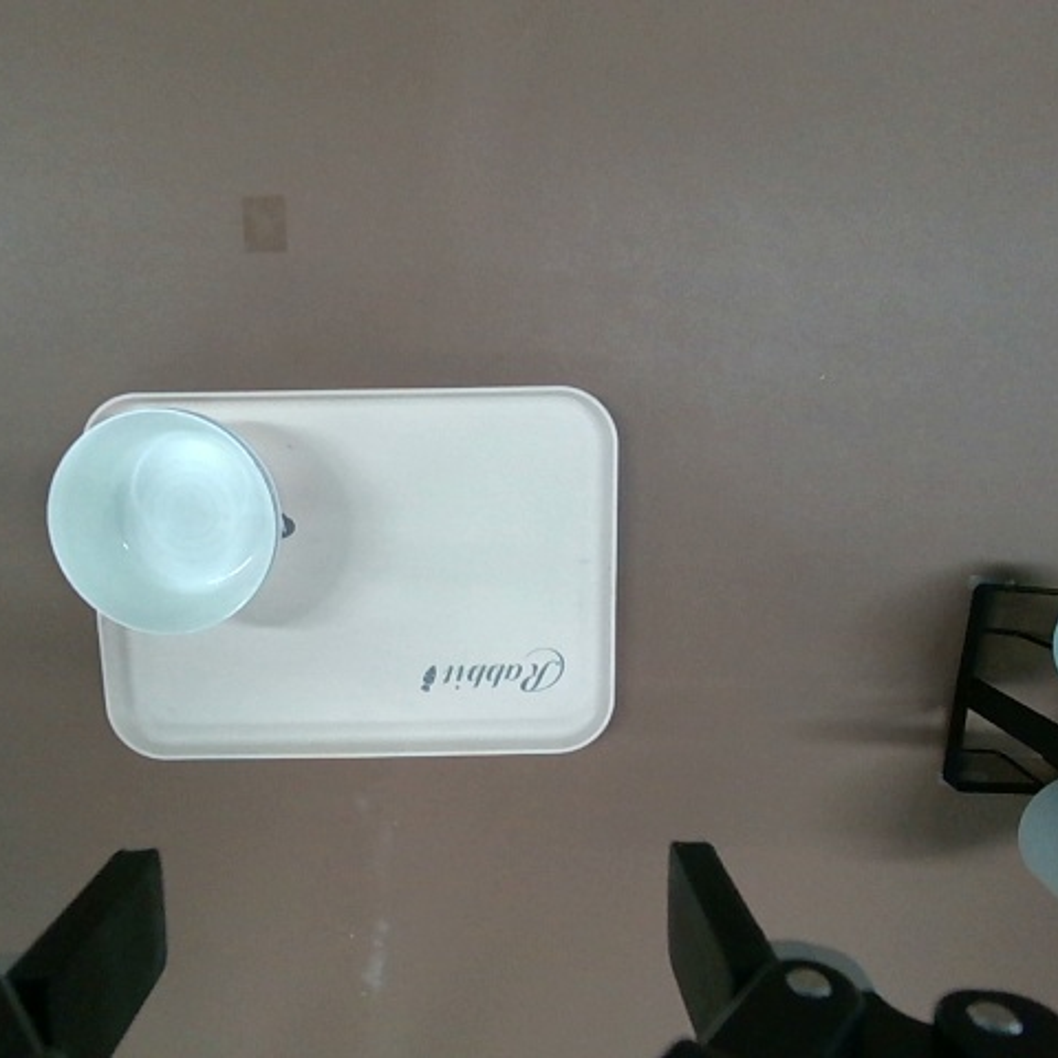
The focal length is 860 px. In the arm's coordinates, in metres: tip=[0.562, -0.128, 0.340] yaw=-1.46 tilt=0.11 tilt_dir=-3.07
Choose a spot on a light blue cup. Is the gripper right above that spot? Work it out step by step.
Light blue cup: at (162, 505)
Going straight down, the gripper lands at: (458, 529)
Gap right in the picture ≈ -0.166 m
Gap up in the picture ≈ 0.021 m
Picture right, in the arm's axes = (cos(yaw), sin(yaw)) = (cos(-1.46), sin(-1.46)) = (0.111, -0.994)
Picture up, in the arm's axes = (-sin(yaw), cos(yaw)) = (0.994, 0.111)
Move = gap right * picture right + gap up * picture up = -0.166 * (0.111, -0.994) + 0.021 * (0.994, 0.111) = (0.002, 0.167) m
Target = tip + move = (0.562, -0.128) + (0.002, 0.167) = (0.564, 0.039) m
Distance to move = sqrt(0.002^2 + 0.167^2) = 0.167 m
Lined up (within 0.02 m)? 0.167 >= 0.02, so no
